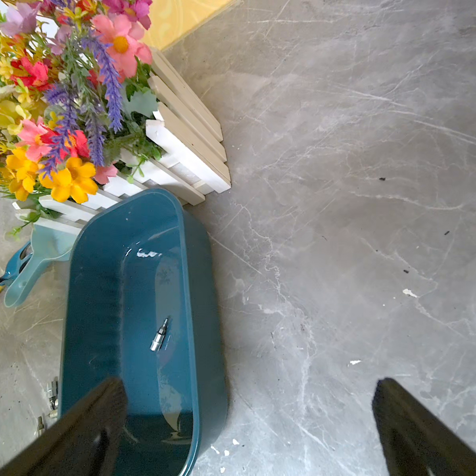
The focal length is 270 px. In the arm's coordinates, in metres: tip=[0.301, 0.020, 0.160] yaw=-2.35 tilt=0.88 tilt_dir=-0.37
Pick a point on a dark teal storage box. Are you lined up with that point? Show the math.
Dark teal storage box: at (142, 260)
Spot straight below the gripper: (326, 359)
Offset right in the image ≈ -0.221 m
Offset up in the image ≈ 0.101 m
Image right, in the arm's axes = (cos(yaw), sin(yaw)) = (cos(-2.35), sin(-2.35)) = (-0.703, -0.711)
Image up, in the arm's axes = (-sin(yaw), cos(yaw)) = (0.711, -0.703)
Move = offset right * image right + offset up * image up = -0.221 * (-0.703, -0.711) + 0.101 * (0.711, -0.703) = (0.227, 0.086) m
New position = tip + move = (0.301, 0.020) + (0.227, 0.086) = (0.528, 0.106) m
Distance to move = sqrt(0.227^2 + 0.086^2) = 0.243 m
Lined up (within 0.02 m)? 0.243 >= 0.02, so no
